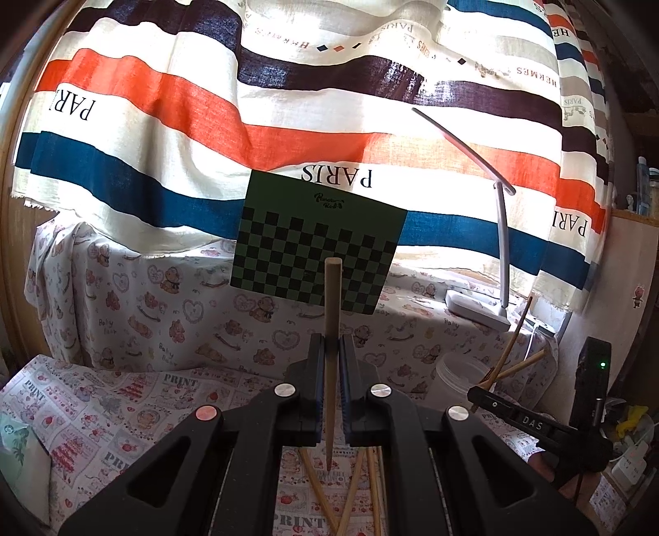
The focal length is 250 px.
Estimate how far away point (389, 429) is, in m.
0.061
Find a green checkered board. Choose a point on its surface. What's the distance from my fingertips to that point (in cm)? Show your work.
Where the fingertips would meet: pixel (327, 341), depth ≈ 13.1 cm
Green checkered board: pixel (287, 237), depth ≈ 26.2 cm
Forward = object depth - fingertip depth = 26.2 - 13.1 = 13.1 cm
Right of the fingertips ≈ -4.3 cm
Down from the fingertips ≈ -7.5 cm
Total distance = sqrt(forward^2 + right^2 + down^2) = sqrt(13.1^2 + (-4.3)^2 + (-7.5)^2) = 15.7 cm
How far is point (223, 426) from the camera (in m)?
0.061
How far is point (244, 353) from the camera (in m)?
0.326
